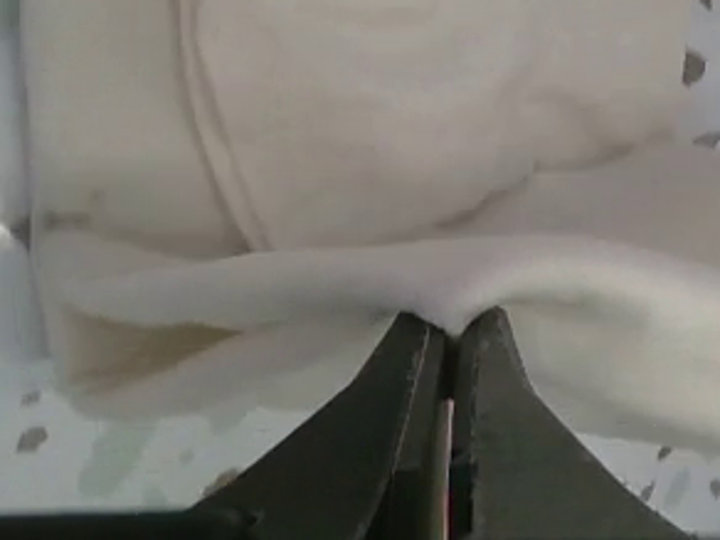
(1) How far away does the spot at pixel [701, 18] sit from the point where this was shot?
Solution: about 0.379 metres
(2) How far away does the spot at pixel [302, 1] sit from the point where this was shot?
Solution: about 0.289 metres
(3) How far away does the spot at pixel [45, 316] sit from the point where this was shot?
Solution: about 0.282 metres
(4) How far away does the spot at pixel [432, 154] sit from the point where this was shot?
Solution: about 0.331 metres
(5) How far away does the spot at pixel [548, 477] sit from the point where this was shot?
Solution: about 0.082 metres
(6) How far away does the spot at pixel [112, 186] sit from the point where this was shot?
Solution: about 0.281 metres
